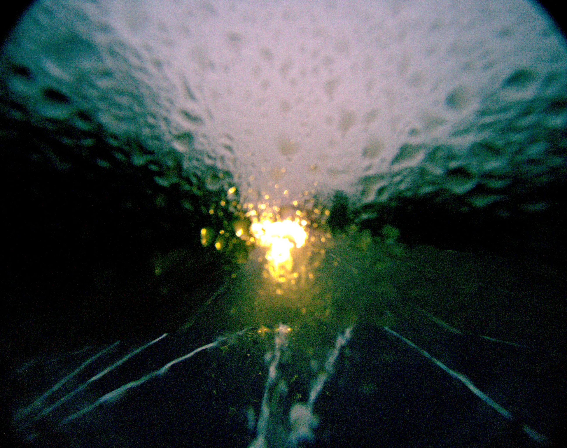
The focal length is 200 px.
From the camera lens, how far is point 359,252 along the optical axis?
1051 cm

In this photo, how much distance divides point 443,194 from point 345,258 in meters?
14.0

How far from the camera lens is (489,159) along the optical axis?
15376 millimetres

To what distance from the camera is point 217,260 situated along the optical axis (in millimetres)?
9200

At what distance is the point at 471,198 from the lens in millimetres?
16485

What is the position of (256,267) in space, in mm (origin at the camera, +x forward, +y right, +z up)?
(7790, -1105, -1607)

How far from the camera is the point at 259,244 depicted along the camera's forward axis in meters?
16.7

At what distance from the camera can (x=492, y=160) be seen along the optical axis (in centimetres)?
1532

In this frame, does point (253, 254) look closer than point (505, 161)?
Yes

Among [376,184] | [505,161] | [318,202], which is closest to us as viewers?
[505,161]

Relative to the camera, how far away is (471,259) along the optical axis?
794cm

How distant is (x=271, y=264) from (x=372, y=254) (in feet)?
16.9

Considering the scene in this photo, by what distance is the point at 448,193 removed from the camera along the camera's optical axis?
18124 mm

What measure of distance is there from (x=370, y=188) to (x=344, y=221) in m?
16.4

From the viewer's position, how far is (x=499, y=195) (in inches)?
589

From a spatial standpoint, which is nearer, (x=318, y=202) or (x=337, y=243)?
(x=337, y=243)

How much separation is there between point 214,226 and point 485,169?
76.0ft

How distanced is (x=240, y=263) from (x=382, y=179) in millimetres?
38415

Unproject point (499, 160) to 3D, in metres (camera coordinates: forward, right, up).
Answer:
(15.37, 16.63, 5.03)

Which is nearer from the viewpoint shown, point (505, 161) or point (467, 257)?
point (467, 257)

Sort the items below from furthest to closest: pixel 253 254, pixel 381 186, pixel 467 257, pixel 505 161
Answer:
pixel 381 186, pixel 505 161, pixel 253 254, pixel 467 257

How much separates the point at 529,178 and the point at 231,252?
18.5 m

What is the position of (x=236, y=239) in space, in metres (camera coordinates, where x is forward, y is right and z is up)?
(23.33, -5.61, -1.56)
